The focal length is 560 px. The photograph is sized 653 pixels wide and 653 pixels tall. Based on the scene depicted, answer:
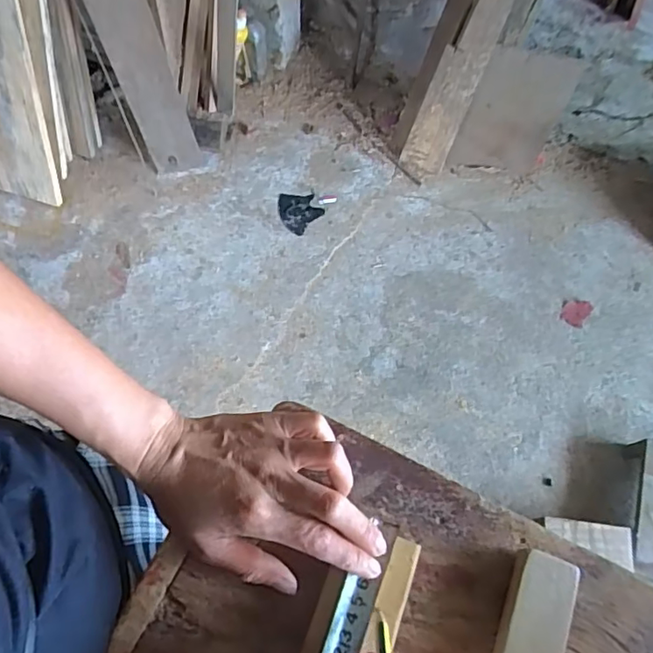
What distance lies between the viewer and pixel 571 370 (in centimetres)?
134.0

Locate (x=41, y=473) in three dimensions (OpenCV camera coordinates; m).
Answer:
(-0.164, 0.085, 0.323)

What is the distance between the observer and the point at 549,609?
0.349 metres

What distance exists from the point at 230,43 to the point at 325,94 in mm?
297

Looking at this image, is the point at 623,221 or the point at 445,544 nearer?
the point at 445,544

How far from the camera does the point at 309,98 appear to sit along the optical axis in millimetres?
1567

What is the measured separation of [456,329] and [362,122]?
2.090 feet

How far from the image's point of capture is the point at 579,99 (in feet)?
4.821

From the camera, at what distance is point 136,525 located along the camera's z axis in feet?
1.457

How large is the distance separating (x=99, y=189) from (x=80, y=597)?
1.284 m

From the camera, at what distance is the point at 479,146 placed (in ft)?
4.826

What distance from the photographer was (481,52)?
124.0 centimetres

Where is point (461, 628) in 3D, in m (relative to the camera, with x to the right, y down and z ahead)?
(0.085, 0.190, 0.353)

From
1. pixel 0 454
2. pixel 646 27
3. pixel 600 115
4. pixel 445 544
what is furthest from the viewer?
pixel 600 115

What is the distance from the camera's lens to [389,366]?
130.7 cm

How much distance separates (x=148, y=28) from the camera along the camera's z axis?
117.1 centimetres

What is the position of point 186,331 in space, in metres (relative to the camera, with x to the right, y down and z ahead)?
(-0.324, 0.011, 1.290)

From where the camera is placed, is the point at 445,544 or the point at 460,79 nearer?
the point at 445,544

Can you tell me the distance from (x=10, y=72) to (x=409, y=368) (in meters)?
1.057

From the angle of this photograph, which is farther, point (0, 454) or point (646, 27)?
point (646, 27)

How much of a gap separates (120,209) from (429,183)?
2.623 ft

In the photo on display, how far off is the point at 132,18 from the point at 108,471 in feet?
3.503

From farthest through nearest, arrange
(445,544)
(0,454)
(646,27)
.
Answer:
(646,27)
(445,544)
(0,454)
